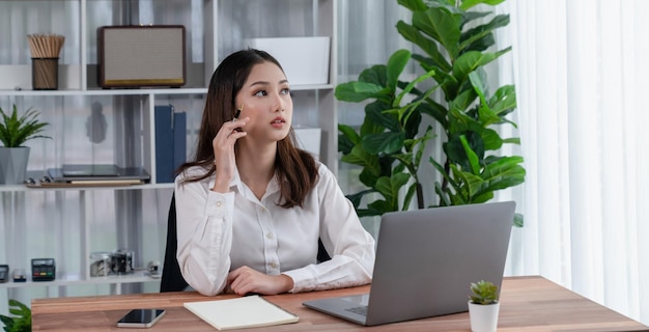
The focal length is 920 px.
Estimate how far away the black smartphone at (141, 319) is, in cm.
198.2
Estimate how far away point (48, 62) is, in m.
3.631
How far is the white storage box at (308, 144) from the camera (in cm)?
373.4
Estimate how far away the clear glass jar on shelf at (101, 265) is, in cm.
376.6
